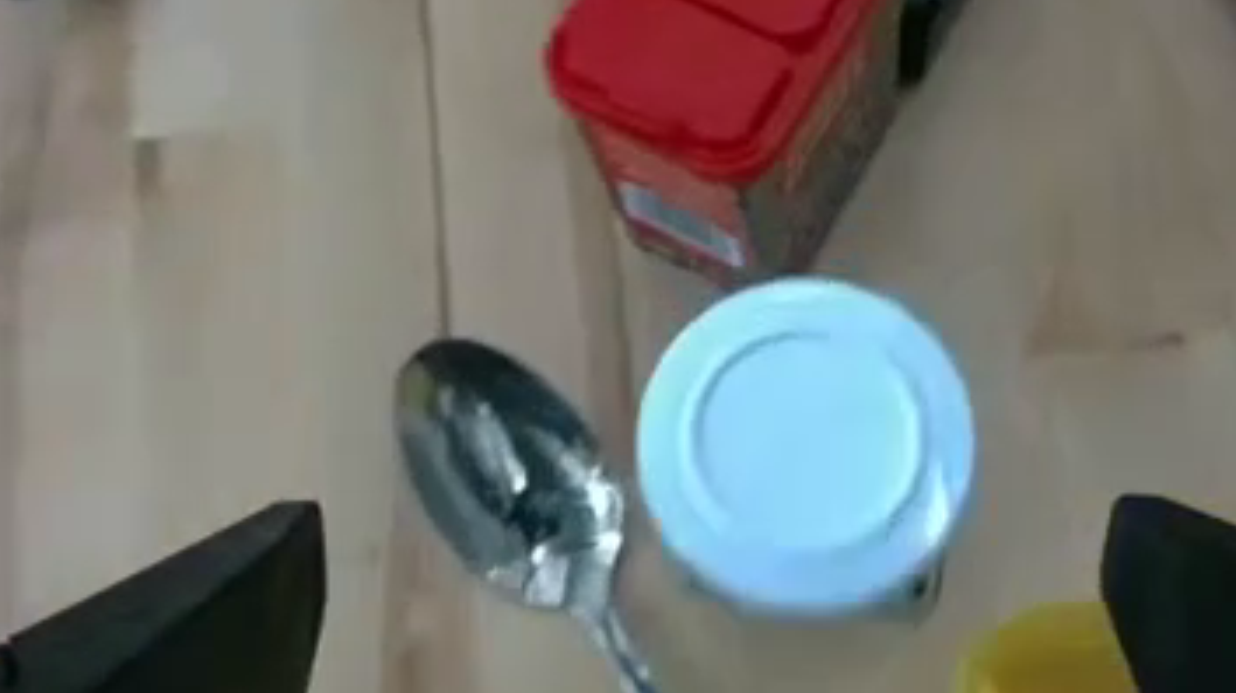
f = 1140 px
Prompt: Passing an item from the spot of the white round lid at (x=803, y=418) to the spot of the metal spoon at (x=502, y=446), which image direction does it move: left or right?
Response: Left

Prompt: If the white round lid at (x=803, y=418) were packed so it is in the same image column as the metal spoon at (x=502, y=446), would that mean pushing it right?
Response: No

Prompt: If you set aside whichever of the white round lid at (x=803, y=418) and the metal spoon at (x=502, y=446) is farther from the camera, is the metal spoon at (x=502, y=446) what remains?
Response: No

